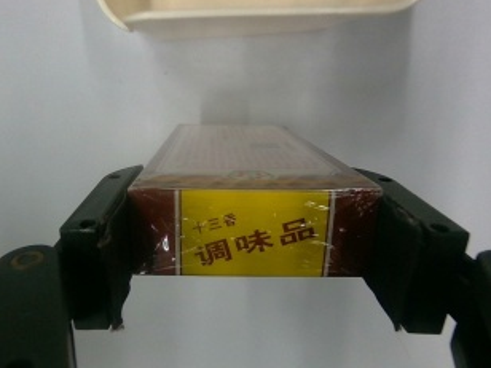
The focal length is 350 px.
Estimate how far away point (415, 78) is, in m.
0.224
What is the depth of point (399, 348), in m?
0.270
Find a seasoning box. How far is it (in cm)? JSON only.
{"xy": [254, 217], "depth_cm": 7.9}
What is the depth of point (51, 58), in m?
0.222
